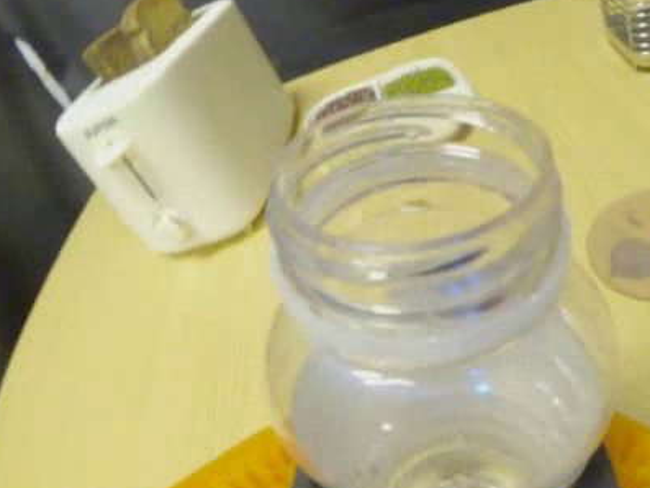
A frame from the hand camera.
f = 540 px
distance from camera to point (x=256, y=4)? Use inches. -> ~26.4 in.
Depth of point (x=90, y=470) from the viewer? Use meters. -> ~0.317 m.
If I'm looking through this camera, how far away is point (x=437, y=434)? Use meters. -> ~0.086 m.
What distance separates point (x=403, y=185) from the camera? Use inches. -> ~3.5 in.
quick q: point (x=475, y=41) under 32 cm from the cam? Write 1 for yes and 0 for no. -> 0
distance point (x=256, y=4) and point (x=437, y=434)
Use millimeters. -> ~724 mm.
